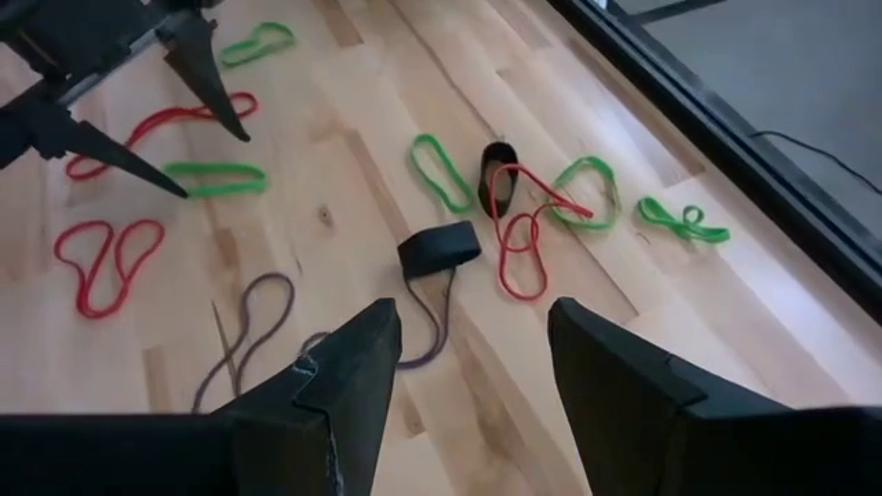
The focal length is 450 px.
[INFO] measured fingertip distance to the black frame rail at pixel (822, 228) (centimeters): 29.2
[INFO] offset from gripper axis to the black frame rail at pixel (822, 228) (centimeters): 23.3 to the right; 3.3 down
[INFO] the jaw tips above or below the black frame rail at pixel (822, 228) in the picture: below
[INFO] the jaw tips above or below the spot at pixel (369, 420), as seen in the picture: above
